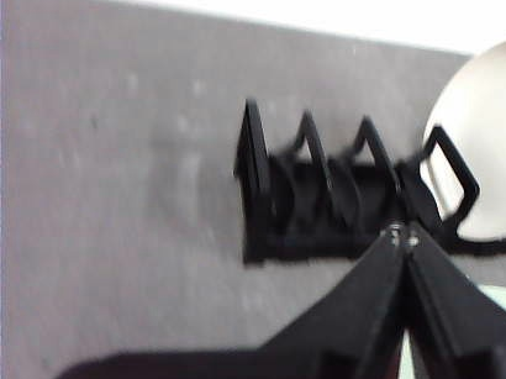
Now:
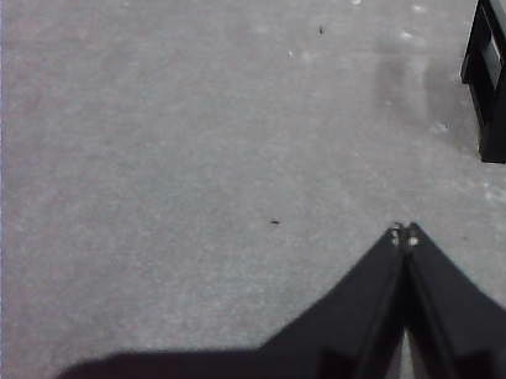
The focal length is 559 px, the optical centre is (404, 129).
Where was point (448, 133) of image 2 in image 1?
[215, 239]
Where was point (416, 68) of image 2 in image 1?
[190, 163]
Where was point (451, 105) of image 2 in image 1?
[220, 205]
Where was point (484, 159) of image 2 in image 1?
[245, 262]
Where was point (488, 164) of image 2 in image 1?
[247, 268]
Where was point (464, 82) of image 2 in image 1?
[235, 178]
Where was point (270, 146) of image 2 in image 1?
[38, 276]
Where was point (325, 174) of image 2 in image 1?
[93, 302]
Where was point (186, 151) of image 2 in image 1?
out of view
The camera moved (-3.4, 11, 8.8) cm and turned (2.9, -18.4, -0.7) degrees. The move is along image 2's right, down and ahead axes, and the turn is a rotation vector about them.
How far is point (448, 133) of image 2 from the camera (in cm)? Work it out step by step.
In image 1: (215, 239)
Lens distortion: small
With the camera's turn undone = (215, 239) rotated by (-2.9, 18.4, 0.7) degrees = (399, 261)
Shift in y = 261 - 133 = 128 px
Pixels from centre = 261 - 129 = 132 px
Depth = (focal length * move down - pixels from centre * move ahead) / shift = (559 * 11 - 132 * 8.8) / 128 = (6149 - 1161.6) / 128 = 4987.4 / 128 = 39.0 cm
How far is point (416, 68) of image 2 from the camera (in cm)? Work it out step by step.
In image 1: (190, 163)
Lens distortion: small
With the camera's turn undone = (190, 163) rotated by (-2.9, 18.4, 0.7) degrees = (378, 187)
Shift in y = 187 - 68 = 119 px
Pixels from centre = 187 - 129 = 58 px
Depth = (focal length * move down - pixels from centre * move ahead) / shift = (559 * 11 - 58 * 8.8) / 119 = (6149 - 510.4) / 119 = 5638.6 / 119 = 47.4 cm
